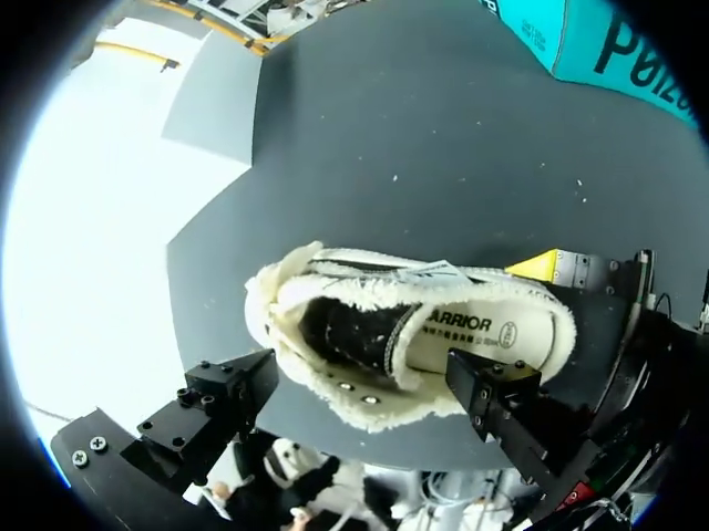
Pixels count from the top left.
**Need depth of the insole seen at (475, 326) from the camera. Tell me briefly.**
That's 0.139 m.

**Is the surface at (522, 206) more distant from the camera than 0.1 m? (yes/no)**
yes

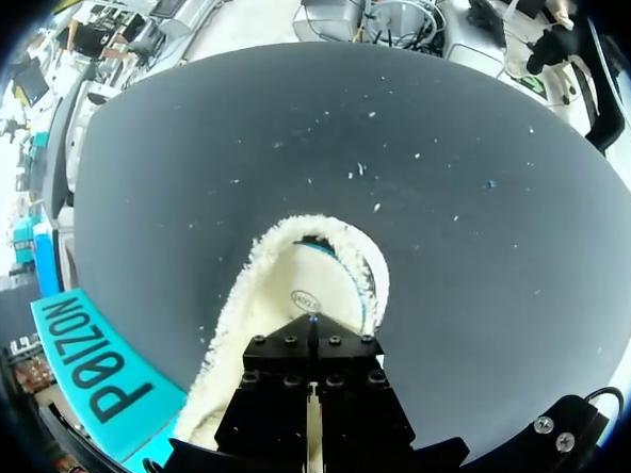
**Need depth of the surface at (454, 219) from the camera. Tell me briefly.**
That's 0.116 m.

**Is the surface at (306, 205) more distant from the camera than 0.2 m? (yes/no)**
no

